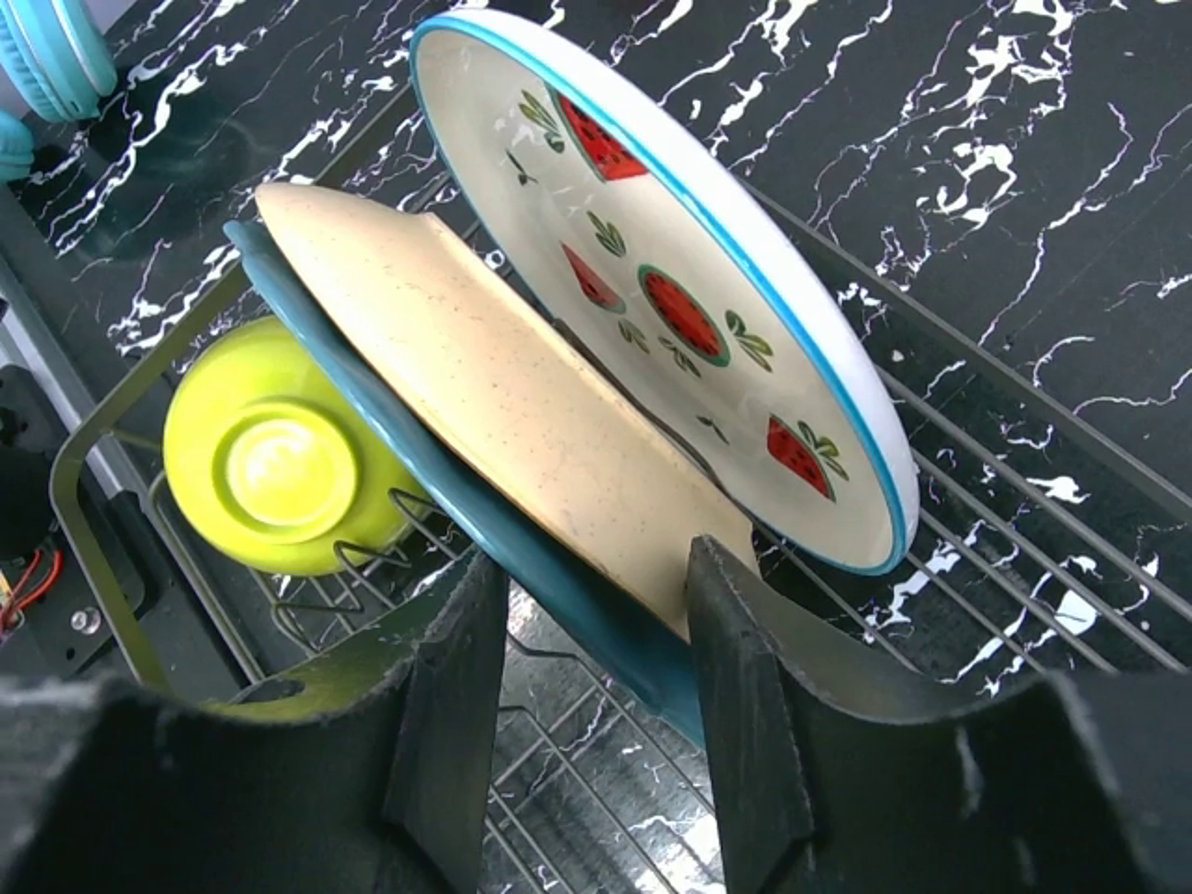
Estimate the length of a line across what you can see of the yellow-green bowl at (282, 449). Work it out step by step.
True size: about 8.4 cm
Edge pixels: (191, 369), (336, 541)
Size in the image = sqrt((336 - 191)^2 + (541 - 369)^2) = 225 px
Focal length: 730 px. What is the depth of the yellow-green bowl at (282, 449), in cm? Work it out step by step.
Distance from the camera = focal length * true size / size in the image = 730 * 8.4 / 225 = 27.3 cm
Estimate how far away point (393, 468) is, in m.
0.276
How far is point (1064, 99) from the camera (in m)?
0.321
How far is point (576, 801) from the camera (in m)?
0.305
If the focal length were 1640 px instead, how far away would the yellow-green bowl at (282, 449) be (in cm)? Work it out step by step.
Distance from the camera = focal length * true size / size in the image = 1640 * 8.4 / 225 = 61.2 cm
